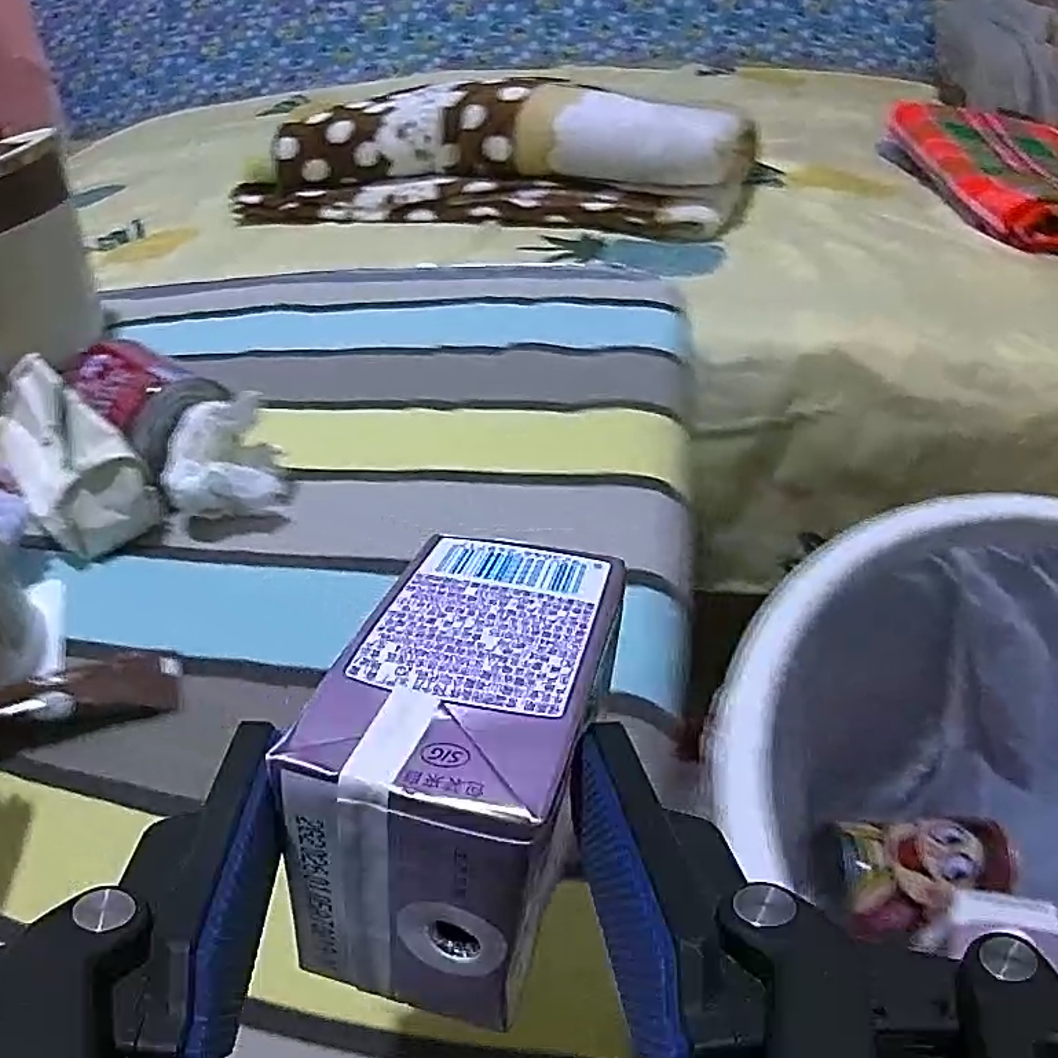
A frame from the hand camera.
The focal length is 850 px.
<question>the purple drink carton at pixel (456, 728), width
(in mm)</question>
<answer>roughly 37mm</answer>
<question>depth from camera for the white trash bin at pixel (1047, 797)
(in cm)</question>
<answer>roughly 27.3cm</answer>
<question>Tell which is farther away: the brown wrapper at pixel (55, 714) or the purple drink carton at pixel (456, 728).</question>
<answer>the brown wrapper</answer>
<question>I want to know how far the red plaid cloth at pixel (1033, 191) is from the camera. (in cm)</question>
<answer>roughly 58.9cm</answer>
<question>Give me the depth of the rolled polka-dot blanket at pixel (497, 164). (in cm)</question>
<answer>roughly 73.3cm</answer>
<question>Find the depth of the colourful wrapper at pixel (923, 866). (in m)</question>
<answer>roughly 0.263m</answer>
